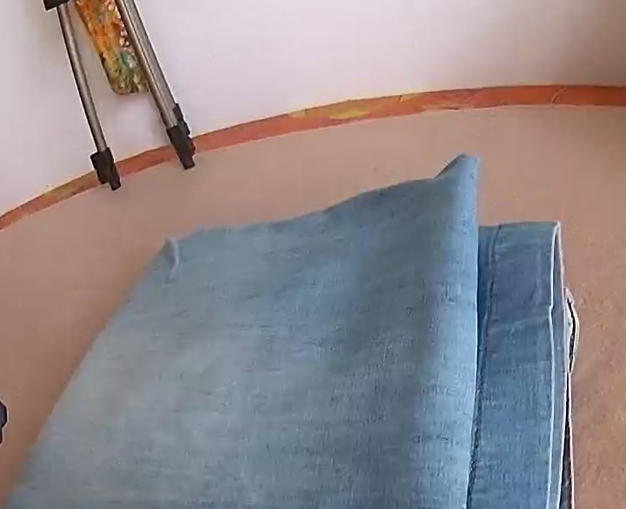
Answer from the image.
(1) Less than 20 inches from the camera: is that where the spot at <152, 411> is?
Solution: yep
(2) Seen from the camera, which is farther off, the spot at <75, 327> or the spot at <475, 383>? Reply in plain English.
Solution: The more distant is the spot at <75, 327>.
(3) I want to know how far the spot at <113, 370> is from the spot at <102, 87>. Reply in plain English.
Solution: It comes to 20.6 inches.
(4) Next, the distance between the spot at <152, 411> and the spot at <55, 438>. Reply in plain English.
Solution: Best guess: 2.7 inches.
